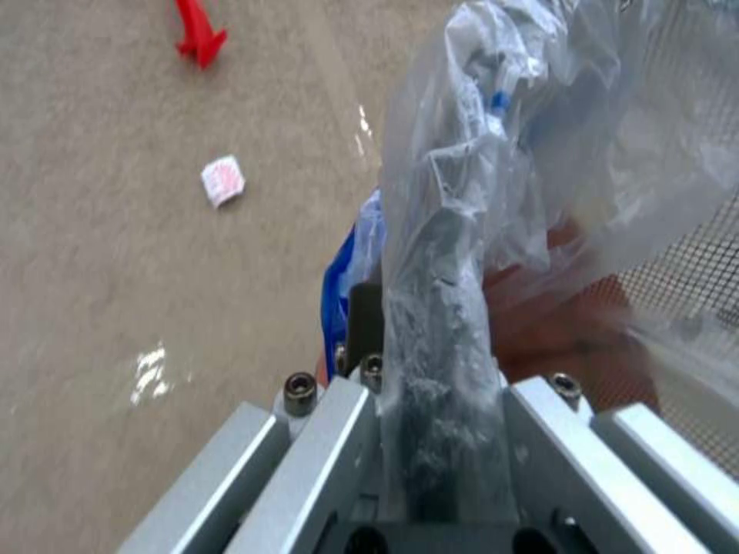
(1) Depth reading at the spot at 81,322? [centimetres] Tell me briefly.
Solution: I'd estimate 39.5 cm.
(2) How far does the spot at 186,95 lie from the point of view of this shot? [centimetres] Tell me briefly.
Solution: Roughly 51.2 cm from the viewpoint.
(3) The spot at 582,258 — depth? [centimetres] Tell me briefly.
Solution: It's roughly 17.4 cm from the lens.
(4) The spot at 552,343 and the spot at 70,355: which one is nearer to the camera? Tell me briefly.
Solution: The spot at 552,343 is closer.
(5) What distance separates the spot at 163,454 from the camera? [centimetres] Tell me briefly.
Solution: Roughly 37.6 cm from the viewpoint.
